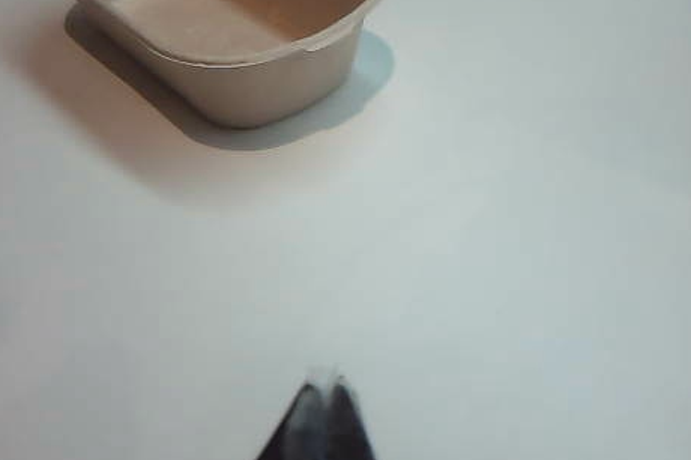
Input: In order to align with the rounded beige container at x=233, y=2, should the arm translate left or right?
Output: For the rounded beige container at x=233, y=2, it's left.
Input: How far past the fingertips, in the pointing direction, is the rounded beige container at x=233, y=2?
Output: 307mm or so.
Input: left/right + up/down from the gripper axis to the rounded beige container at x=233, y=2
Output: It's 83mm left and 59mm down.
